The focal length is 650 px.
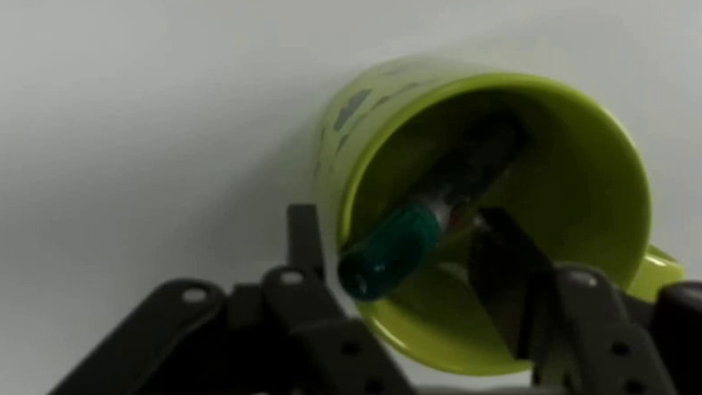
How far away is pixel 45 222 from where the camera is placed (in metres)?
0.258

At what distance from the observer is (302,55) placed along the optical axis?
256 mm

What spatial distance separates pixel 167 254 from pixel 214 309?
163 millimetres

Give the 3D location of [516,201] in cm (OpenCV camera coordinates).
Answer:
(6.3, 0.1, 26.0)

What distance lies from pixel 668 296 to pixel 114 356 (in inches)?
3.87

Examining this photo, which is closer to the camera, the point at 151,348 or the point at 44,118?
the point at 151,348

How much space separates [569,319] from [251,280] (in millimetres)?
184

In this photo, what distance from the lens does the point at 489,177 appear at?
222 mm

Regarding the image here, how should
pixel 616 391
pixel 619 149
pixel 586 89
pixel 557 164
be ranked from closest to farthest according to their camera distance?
1. pixel 616 391
2. pixel 619 149
3. pixel 557 164
4. pixel 586 89

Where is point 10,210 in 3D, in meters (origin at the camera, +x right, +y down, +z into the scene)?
(-0.140, 0.006, 0.255)

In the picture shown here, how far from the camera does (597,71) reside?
275 mm

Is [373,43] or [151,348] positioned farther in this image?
[373,43]

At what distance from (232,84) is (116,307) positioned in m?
0.108

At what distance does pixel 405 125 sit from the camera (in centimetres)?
26.3

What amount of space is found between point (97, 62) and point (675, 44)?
9.13 inches

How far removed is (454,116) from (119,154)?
0.444 feet

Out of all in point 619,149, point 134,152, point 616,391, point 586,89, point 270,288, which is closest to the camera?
point 616,391

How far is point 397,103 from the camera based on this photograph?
17.7 centimetres

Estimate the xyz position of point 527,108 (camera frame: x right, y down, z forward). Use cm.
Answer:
(6.0, -3.1, 23.2)

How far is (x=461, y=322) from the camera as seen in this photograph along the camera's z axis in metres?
0.213

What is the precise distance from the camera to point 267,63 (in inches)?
10.03

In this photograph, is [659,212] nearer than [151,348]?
No

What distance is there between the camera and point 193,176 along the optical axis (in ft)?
0.860
